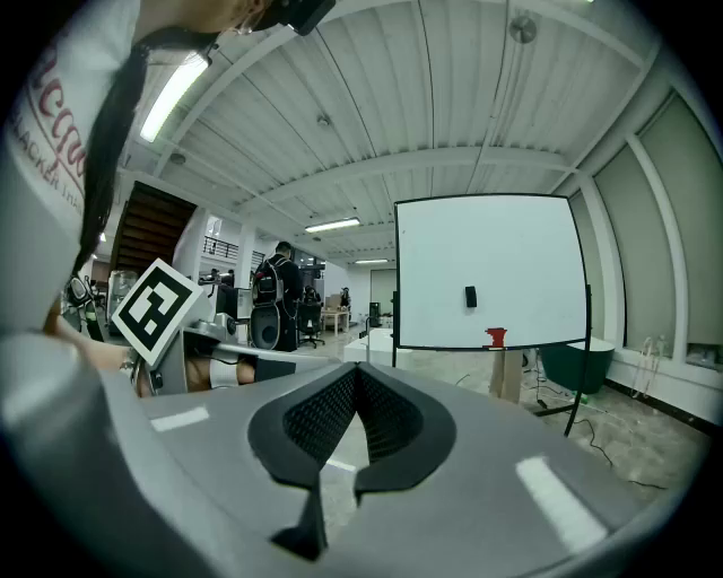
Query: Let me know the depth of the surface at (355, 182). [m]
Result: approx. 2.14 m
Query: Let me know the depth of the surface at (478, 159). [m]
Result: approx. 1.30 m
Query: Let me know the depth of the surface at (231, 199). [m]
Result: approx. 2.33 m
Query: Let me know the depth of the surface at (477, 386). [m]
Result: approx. 1.54 m
